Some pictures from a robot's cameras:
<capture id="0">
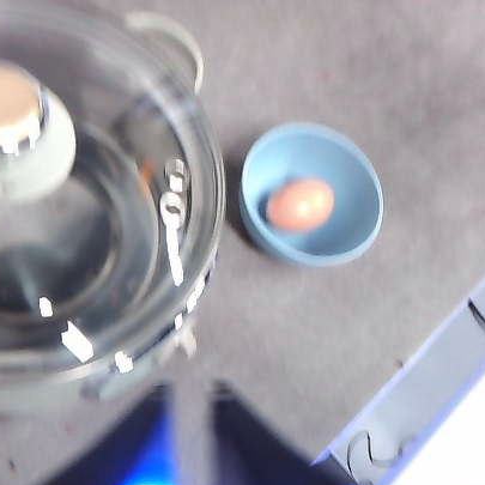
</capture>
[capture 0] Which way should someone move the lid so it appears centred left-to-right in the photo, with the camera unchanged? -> Right.
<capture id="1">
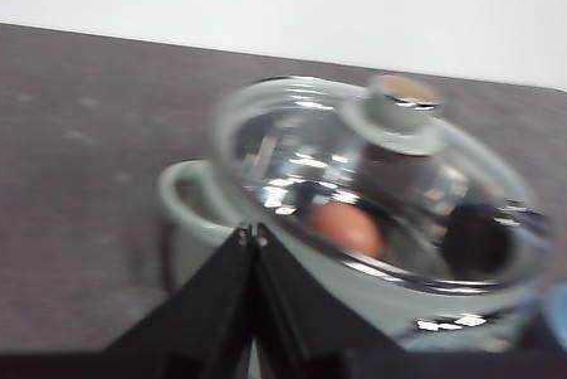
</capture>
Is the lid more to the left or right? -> Right.
